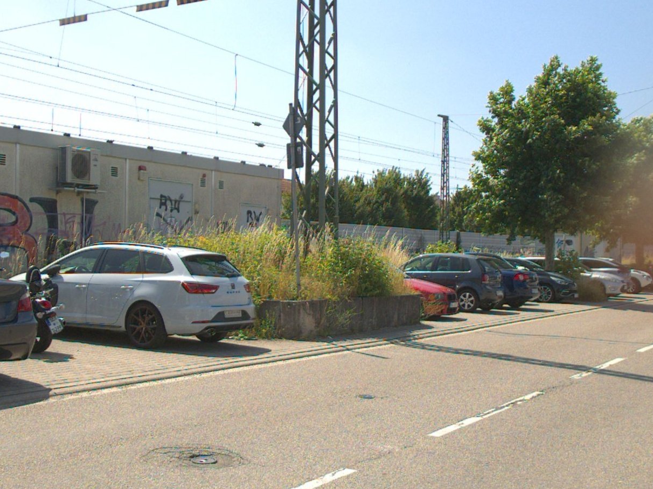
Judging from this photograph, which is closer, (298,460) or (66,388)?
(298,460)

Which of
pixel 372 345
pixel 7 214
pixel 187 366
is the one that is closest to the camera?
pixel 187 366

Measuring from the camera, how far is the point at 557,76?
32.1m

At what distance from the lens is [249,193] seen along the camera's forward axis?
2363 cm

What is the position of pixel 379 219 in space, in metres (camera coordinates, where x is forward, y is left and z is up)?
(73.23, -4.43, 1.97)

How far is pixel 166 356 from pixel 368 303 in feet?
17.6

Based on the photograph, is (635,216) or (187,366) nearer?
(187,366)

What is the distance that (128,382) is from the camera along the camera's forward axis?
948 centimetres

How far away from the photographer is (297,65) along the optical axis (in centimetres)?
1716

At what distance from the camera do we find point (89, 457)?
6377 millimetres

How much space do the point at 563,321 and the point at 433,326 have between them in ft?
17.5

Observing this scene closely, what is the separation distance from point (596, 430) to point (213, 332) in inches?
226

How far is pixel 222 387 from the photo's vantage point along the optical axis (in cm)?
972

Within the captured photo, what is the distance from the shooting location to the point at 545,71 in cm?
3342

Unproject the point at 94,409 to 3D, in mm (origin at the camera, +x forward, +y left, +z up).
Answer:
(8054, 2175, -1479)

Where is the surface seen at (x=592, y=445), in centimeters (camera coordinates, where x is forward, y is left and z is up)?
(751, -226, -164)

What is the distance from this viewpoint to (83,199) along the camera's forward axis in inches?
734

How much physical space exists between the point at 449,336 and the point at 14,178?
9.13 metres

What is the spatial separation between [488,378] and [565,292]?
1957 centimetres

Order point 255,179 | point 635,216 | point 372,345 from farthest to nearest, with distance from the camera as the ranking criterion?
point 635,216 > point 255,179 > point 372,345

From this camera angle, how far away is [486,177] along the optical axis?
108 ft

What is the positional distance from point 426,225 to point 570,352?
64.0 meters
